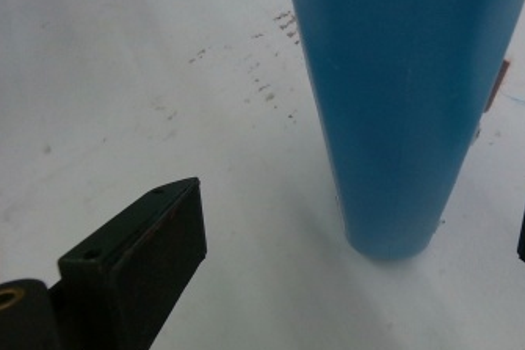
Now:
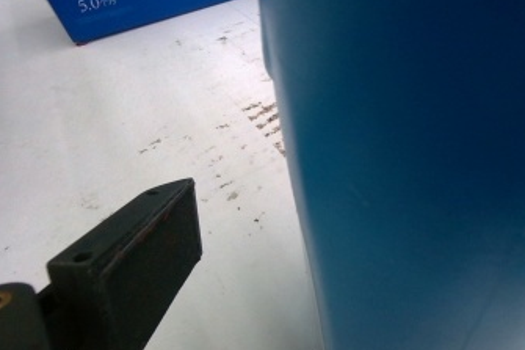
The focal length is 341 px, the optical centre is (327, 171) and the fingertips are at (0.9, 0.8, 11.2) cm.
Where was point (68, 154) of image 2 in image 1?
[132, 64]
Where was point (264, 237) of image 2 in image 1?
[296, 130]
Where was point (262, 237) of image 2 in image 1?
[295, 130]
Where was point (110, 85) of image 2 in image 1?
out of view
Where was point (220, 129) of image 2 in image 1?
[255, 38]
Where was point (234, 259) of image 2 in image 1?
[274, 147]
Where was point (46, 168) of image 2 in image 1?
[117, 77]
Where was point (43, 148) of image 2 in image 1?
[110, 60]
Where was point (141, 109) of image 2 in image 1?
[185, 21]
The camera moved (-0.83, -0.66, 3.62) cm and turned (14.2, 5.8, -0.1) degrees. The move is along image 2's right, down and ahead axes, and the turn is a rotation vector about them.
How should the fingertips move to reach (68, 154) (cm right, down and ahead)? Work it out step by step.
Match in image 1: (132, 64)
Lens distortion: small
Corrected for the turn = (132, 64) rotated by (-14.2, -5.8, 0.1) degrees = (94, 148)
Shift in x = 94 - 68 = 26 px
Pixels from centre = 94 - 327 = -233 px
Depth = (focal length · move right - pixels from centre · move ahead) / shift = (341 · (-0.83) - (-233) · 3.62) / 26 = (-283.03 - (-843.46)) / 26 = 560.43 / 26 = 21.6 cm
Right of the camera ≈ -16.6 cm
Down from the camera ≈ -1.1 cm
Offset = (right, down, depth) - fingertips = (-16.6, -1.1, 21.6) - (0.9, 0.8, 11.2) = (-17.5, -1.9, 10.4) cm
Would closing now pinch that exact spot? no
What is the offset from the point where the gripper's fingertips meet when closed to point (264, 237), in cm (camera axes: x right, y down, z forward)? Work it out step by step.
Match in image 1: (296, 130)
Lens distortion: small
Corrected for the turn = (296, 130) rotated by (-14.2, -5.8, 0.1) degrees = (261, 215)
Shift in y = 215 - 237 = -22 px
Pixels from centre = 215 - 171 = 44 px
Depth = (focal length · move down - pixels from centre · move ahead) / shift = (341 · (-0.66) - 44 · 3.62) / (-22) = (-225.06 - 159.28) / (-22) = -384.34 / (-22) = 17.5 cm
Right of the camera = (x - centre x) · depth / focal length = (264 - 327) · 17.5 / 341 = -3.2 cm
Down from the camera = (y - centre y) · depth / focal length = (237 - 171) · 17.5 / 341 = 3.4 cm
Offset = (right, down, depth) - fingertips = (-3.2, 3.4, 17.5) - (0.9, 0.8, 11.2) = (-4.1, 2.6, 6.3) cm
Would closing now pinch that exact spot? no
